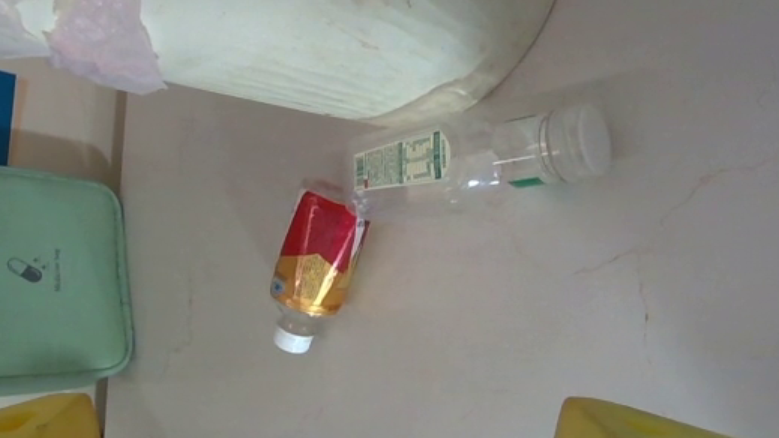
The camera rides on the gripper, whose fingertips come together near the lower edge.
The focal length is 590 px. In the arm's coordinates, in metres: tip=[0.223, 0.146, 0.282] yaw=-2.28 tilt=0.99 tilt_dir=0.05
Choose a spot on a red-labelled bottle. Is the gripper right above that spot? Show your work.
Red-labelled bottle: pixel (326, 234)
Where the gripper would land: (740, 360)
Offset right in the image ≈ -0.225 m
Offset up in the image ≈ 0.077 m
Image right, in the arm's axes = (cos(yaw), sin(yaw)) = (cos(-2.28), sin(-2.28)) = (-0.651, -0.759)
Image up, in the arm's axes = (-sin(yaw), cos(yaw)) = (0.759, -0.651)
Move = offset right * image right + offset up * image up = -0.225 * (-0.651, -0.759) + 0.077 * (0.759, -0.651) = (0.205, 0.121) m
New position = tip + move = (0.223, 0.146) + (0.205, 0.121) = (0.428, 0.267) m
Distance to move = sqrt(0.205^2 + 0.121^2) = 0.238 m
Lined up (within 0.02 m)? 0.238 >= 0.02, so no
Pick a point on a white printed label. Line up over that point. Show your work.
White printed label: pixel (413, 161)
Where the gripper would land: (740, 360)
Offset right in the image ≈ -0.144 m
Offset up in the image ≈ 0.114 m
Image right, in the arm's axes = (cos(yaw), sin(yaw)) = (cos(-2.28), sin(-2.28)) = (-0.651, -0.759)
Image up, in the arm's axes = (-sin(yaw), cos(yaw)) = (0.759, -0.651)
Move = offset right * image right + offset up * image up = -0.144 * (-0.651, -0.759) + 0.114 * (0.759, -0.651) = (0.180, 0.035) m
New position = tip + move = (0.223, 0.146) + (0.180, 0.035) = (0.403, 0.181) m
Distance to move = sqrt(0.180^2 + 0.035^2) = 0.183 m
Lined up already (within 0.02 m)? 0.183 >= 0.02, so no
